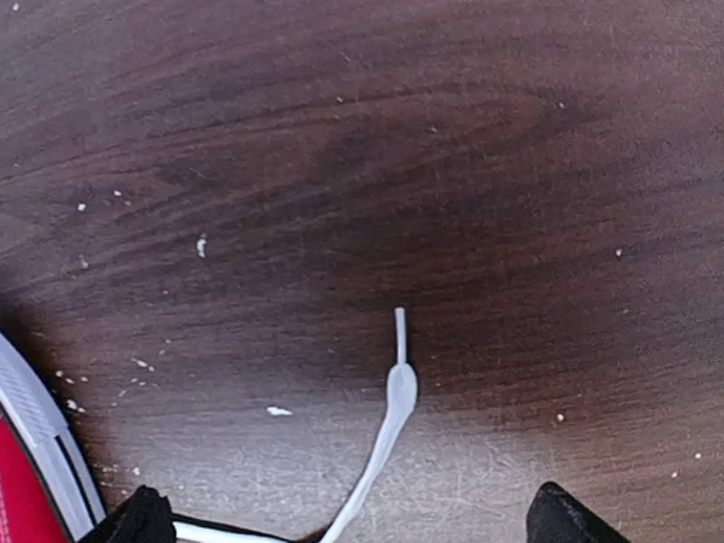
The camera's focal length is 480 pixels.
(1) How far does point 386,81 lie from the point of view of this shot?
Solution: 16.6 centimetres
(2) What is the depth value of point 608,518?
Solution: 14.9 centimetres
(3) In this picture, how far from the camera is point 627,522?
Solution: 14.7 centimetres
(4) Distance from point 608,518 to point 447,155?
Solution: 14.7 centimetres
(5) Next, the distance between point 499,482 and point 627,522.
Solution: 5.6 centimetres
(6) What distance is point 687,493 from the camera at?
Solution: 14.3 centimetres
(7) Between point 687,493 and point 386,81, what's the distance?
Solution: 19.5 centimetres
